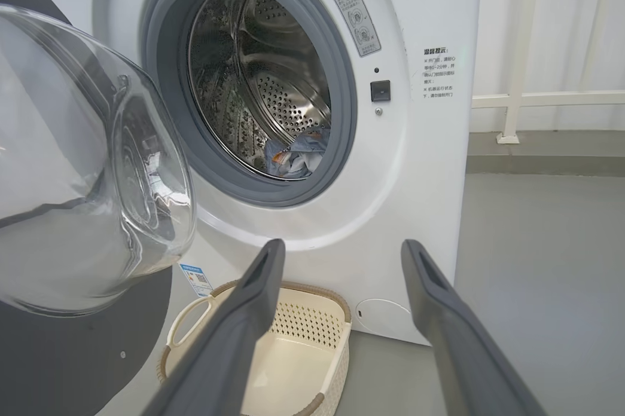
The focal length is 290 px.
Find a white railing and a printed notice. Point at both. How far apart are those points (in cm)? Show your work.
White railing: pixel (515, 100), depth ≈ 86.2 cm
Printed notice: pixel (438, 73), depth ≈ 27.7 cm
Gap across the image ≈ 47.1 cm
Depth gap = 86.2 - 27.7 = 58.5 cm
Total distance = √(gap across the image² + depth gap²) = √(47.1² + 58.5²) = 75.1 cm
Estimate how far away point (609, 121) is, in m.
0.957
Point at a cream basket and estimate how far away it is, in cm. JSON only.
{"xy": [298, 373], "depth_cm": 51.7}
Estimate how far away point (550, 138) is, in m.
0.995
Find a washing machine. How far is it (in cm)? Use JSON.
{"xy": [311, 76], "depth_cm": 64.8}
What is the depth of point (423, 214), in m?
0.361
